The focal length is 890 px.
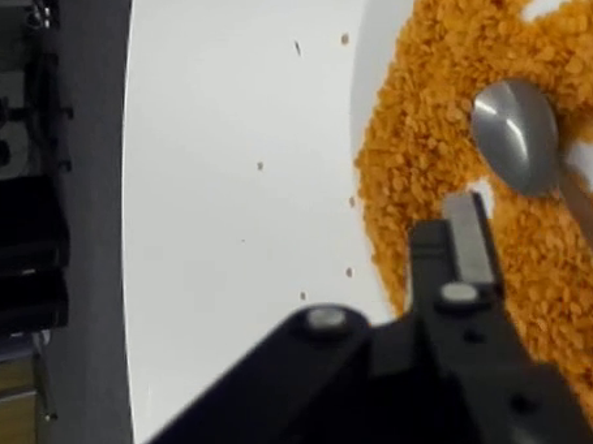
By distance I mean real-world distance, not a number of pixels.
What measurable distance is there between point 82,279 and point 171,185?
4223 mm

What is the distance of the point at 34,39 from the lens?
4.854 metres

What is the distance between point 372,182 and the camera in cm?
32.3

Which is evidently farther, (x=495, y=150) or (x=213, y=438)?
(x=495, y=150)

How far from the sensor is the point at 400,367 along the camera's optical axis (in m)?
0.121

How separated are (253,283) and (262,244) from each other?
30mm

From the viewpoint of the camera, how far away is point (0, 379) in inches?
246.19

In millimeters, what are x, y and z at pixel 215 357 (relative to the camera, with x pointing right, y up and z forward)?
(-49, -85, 582)

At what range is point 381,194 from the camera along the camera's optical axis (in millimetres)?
319

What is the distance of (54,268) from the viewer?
5.107m

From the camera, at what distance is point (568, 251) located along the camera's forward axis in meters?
0.246

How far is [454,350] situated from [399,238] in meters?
0.200

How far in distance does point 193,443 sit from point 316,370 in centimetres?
1.9

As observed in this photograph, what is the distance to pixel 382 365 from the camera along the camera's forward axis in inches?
4.80

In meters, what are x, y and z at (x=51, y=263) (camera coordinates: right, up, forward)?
(-1.313, -0.215, 5.027)

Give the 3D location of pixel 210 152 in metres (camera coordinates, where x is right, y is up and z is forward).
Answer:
(-0.050, 0.042, 0.533)

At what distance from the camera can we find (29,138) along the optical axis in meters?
5.036

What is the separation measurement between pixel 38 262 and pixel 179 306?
14.947 ft

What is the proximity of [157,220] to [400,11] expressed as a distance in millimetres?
388
